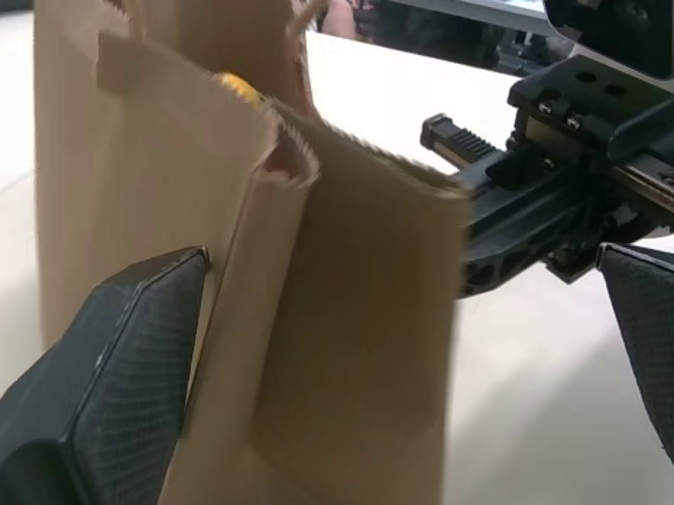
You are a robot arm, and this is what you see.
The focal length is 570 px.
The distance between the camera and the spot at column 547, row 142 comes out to 16.4 centimeters.
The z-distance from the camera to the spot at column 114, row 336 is 6.6 centimeters.
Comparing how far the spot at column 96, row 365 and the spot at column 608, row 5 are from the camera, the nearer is the spot at column 96, row 365.
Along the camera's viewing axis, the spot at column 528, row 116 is 16.5 centimeters out.
